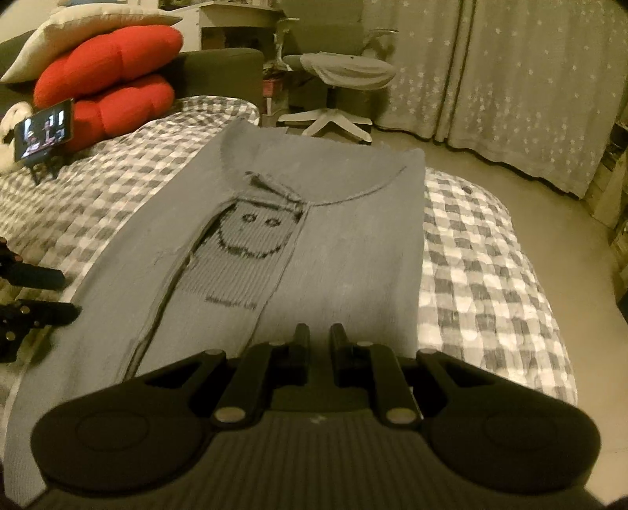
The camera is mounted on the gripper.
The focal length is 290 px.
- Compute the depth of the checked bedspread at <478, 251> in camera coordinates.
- 255 millimeters.
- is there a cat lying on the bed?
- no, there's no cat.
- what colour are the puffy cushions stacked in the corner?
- they're bright red.
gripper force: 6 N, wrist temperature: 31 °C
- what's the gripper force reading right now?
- it's 6 N.
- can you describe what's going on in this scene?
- a gray garment is laid out on a bed, with a black gripper in front of it. behind the bed there's an office chair and some long curtains, and cushions are piled up on the left.
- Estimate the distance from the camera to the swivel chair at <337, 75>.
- 1099 millimeters.
